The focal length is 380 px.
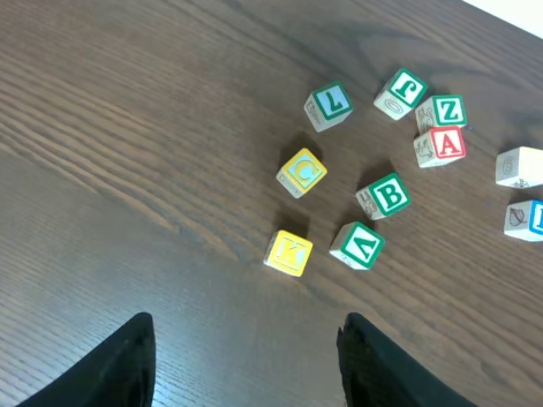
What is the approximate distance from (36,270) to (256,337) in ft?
0.64

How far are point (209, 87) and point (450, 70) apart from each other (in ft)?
0.81

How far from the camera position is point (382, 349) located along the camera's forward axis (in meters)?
0.07

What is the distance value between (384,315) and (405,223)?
0.287ft

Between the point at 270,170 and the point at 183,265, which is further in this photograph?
the point at 270,170

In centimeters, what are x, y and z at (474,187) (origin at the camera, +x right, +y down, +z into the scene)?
(19.7, -1.6, 37.9)

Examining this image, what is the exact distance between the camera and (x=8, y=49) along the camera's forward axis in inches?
12.94

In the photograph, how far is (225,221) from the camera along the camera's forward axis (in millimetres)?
335

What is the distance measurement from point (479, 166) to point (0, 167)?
44.9cm

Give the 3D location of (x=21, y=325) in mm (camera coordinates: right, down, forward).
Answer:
(-208, 101, 294)

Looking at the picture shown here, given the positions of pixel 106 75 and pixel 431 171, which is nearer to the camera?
pixel 106 75

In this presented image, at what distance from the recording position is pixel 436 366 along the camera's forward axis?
13.56 inches

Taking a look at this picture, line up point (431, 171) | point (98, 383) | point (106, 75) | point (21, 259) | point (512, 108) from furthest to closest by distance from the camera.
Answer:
1. point (512, 108)
2. point (431, 171)
3. point (106, 75)
4. point (21, 259)
5. point (98, 383)

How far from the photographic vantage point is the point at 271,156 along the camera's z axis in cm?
35.1

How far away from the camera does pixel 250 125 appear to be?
0.35 m

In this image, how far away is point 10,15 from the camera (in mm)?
334

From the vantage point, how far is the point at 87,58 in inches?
13.34

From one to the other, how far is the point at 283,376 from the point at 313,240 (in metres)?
0.12

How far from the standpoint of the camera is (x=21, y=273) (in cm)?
30.0

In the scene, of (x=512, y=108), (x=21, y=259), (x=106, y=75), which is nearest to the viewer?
(x=21, y=259)

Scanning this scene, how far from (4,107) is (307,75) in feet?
0.93

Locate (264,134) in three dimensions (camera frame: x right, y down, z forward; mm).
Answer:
(-7, -65, 354)

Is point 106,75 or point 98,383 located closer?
point 98,383
